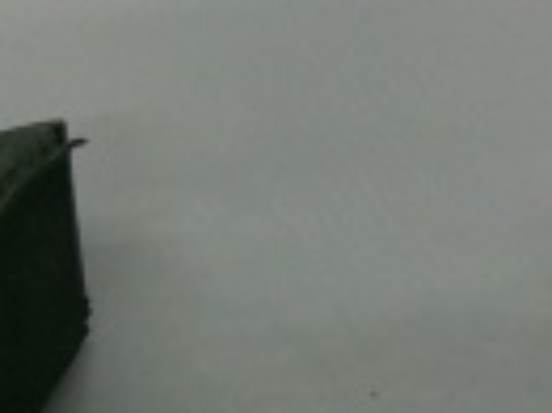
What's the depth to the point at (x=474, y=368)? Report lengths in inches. Maybe 3.9 inches.
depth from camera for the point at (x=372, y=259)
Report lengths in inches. Close to 4.1 inches.
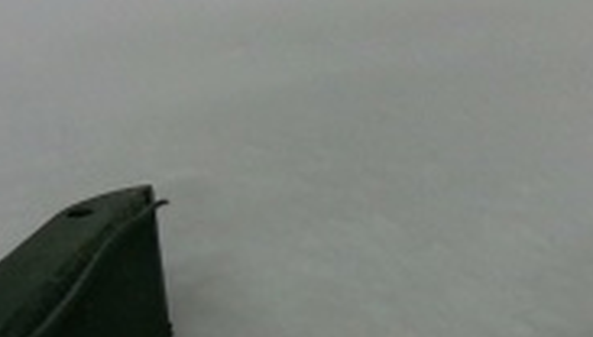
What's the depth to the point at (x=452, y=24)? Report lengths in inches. Maybe 4.9 inches.
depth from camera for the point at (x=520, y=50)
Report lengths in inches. Close to 4.8 inches.
